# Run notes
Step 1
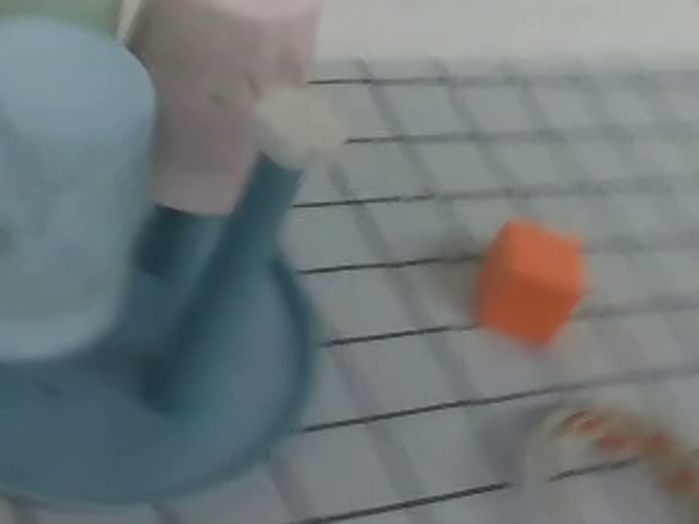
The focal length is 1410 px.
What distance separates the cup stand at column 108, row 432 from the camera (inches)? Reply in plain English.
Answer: Looking through the camera, the cup stand at column 108, row 432 is about 20.8 inches away.
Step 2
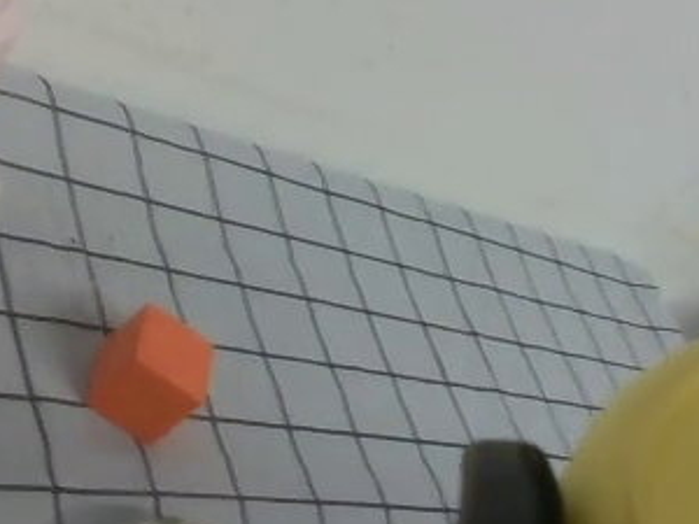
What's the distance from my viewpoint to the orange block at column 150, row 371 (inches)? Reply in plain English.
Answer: The orange block at column 150, row 371 is at a depth of 22.3 inches.
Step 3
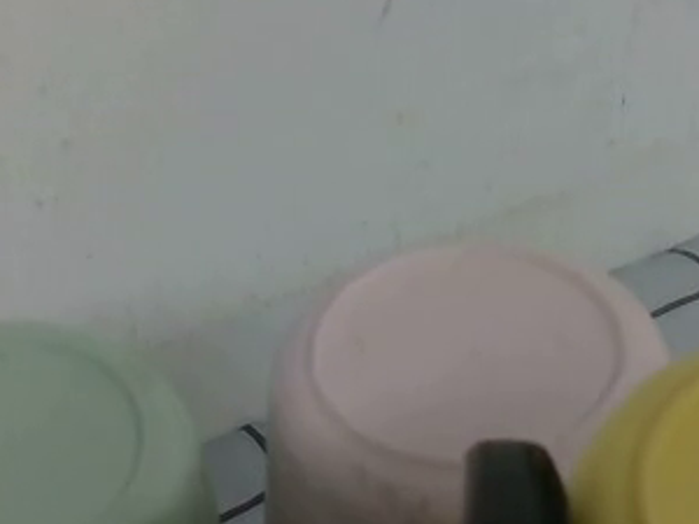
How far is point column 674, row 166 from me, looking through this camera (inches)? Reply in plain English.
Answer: The distance from the camera to point column 674, row 166 is 16.2 inches.
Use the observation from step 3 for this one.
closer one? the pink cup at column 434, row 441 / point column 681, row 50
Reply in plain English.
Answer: Checking the pink cup at column 434, row 441 against point column 681, row 50, the one with less depth is the pink cup at column 434, row 441.
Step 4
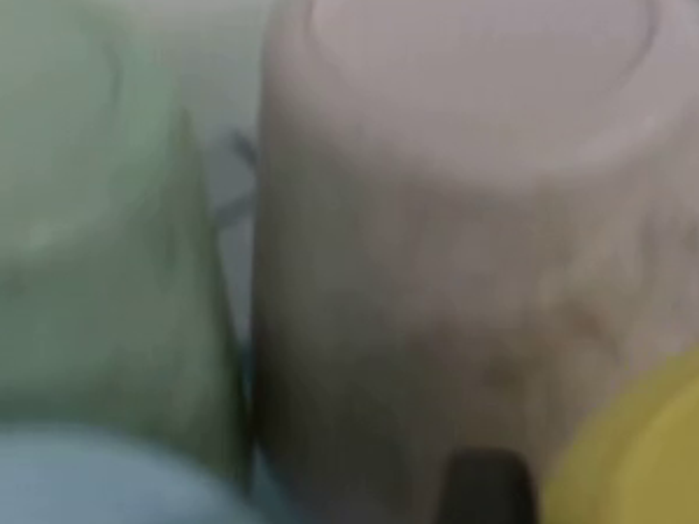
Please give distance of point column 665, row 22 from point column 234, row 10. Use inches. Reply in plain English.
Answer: Point column 665, row 22 and point column 234, row 10 sit about 6.8 inches from each other.
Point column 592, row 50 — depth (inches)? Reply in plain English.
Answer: Point column 592, row 50 sits 6.7 inches from the camera.
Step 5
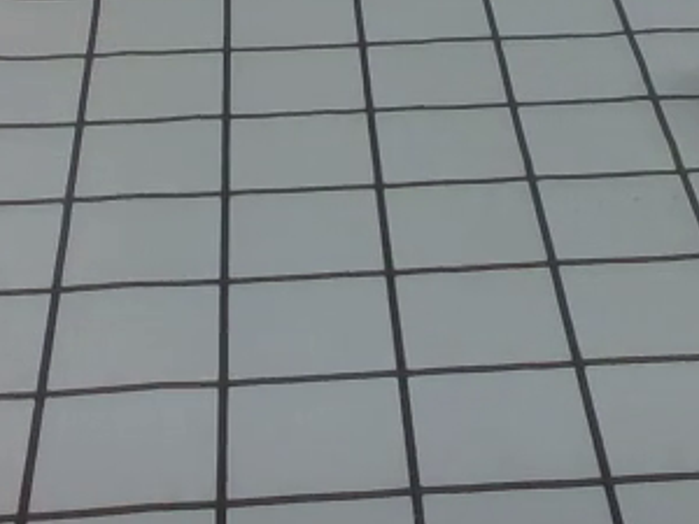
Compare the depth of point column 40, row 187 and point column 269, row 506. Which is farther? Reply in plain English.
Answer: Between point column 40, row 187 and point column 269, row 506, the object deeper in the scene is point column 40, row 187.
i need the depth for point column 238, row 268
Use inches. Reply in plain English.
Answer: The camera is separated from point column 238, row 268 by 17.6 inches.
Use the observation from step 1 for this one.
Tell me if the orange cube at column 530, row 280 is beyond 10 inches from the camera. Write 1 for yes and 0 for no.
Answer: 1
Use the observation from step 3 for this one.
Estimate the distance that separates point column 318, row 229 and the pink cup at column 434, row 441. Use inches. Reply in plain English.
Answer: distance from point column 318, row 229 to the pink cup at column 434, row 441 is roughly 6.9 inches
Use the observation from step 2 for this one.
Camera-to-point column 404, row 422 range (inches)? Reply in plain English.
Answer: The scene depth at point column 404, row 422 is 28.9 inches.
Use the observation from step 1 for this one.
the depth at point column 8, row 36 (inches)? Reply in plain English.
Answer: In camera coordinates, point column 8, row 36 has a depth of 16.0 inches.
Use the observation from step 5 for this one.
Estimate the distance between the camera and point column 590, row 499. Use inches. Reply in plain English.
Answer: Seen from the camera, point column 590, row 499 lies at a depth of 14.9 inches.
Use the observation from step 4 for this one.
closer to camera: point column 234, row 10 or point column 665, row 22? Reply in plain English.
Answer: For point column 234, row 10 versus point column 665, row 22, closer to the camera is point column 665, row 22.
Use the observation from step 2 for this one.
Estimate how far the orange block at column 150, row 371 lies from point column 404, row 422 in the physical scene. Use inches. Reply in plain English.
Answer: The distance from point column 404, row 422 to the orange block at column 150, row 371 is 7.9 inches.
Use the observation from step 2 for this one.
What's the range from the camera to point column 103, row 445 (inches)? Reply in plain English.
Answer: Point column 103, row 445 appears at a camera distance of 22.5 inches.
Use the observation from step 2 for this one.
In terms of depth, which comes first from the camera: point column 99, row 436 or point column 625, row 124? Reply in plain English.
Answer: Point column 99, row 436 and point column 625, row 124 differ in depth, and the closer of them is point column 99, row 436.
